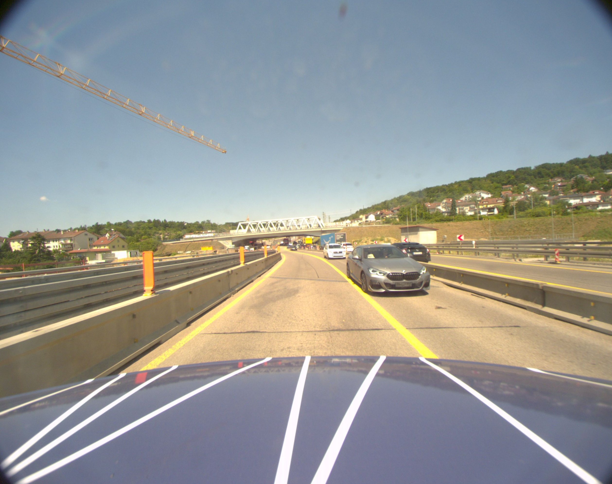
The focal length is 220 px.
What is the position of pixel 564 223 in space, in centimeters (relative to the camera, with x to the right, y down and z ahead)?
(8098, -574, 6836)

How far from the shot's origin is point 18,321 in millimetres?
2884

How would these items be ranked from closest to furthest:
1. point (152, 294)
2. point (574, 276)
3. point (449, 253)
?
point (152, 294), point (574, 276), point (449, 253)

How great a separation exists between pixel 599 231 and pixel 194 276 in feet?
338

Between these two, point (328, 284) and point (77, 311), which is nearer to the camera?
point (77, 311)

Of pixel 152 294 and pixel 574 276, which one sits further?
pixel 574 276

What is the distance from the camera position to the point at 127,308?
14.8 feet

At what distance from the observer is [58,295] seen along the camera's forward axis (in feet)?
10.9

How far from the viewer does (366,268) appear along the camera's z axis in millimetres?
7239

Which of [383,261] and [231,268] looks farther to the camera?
[231,268]

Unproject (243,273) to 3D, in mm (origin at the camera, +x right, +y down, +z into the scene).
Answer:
(-2405, 1222, 8493)

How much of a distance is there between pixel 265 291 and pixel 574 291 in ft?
31.7

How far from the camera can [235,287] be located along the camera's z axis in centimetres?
748

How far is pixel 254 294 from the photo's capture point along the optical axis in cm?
762

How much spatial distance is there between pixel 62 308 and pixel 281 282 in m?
6.84

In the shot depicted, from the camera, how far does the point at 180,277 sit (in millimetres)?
6340

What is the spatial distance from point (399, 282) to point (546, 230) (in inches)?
3731

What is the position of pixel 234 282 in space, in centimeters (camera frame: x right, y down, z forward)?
(-237, 132, 730)

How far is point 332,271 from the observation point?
43.8ft

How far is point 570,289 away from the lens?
6.68m

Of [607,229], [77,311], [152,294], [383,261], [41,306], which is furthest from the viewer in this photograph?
[607,229]

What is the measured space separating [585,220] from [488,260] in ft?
297

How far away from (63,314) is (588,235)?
102m
